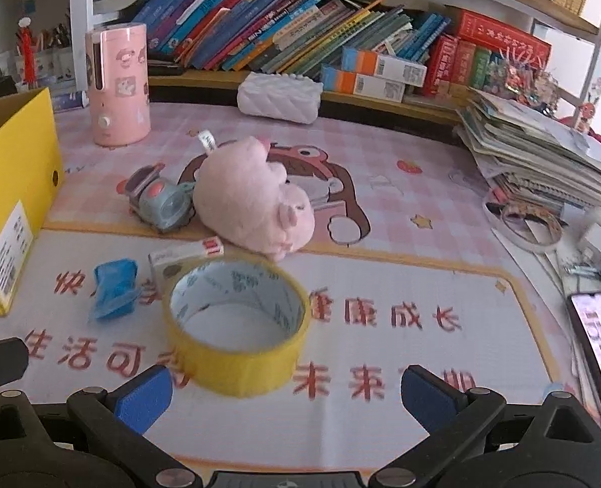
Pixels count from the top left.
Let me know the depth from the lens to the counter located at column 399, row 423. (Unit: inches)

about 8.2 inches

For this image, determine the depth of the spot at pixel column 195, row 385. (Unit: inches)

about 8.3 inches

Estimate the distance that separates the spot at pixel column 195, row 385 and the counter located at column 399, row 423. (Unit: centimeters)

about 13.0 centimeters

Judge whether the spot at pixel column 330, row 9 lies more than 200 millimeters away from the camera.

yep

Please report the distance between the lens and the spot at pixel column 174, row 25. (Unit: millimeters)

about 584 millimeters

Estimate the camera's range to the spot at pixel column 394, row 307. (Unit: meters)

about 0.287 meters

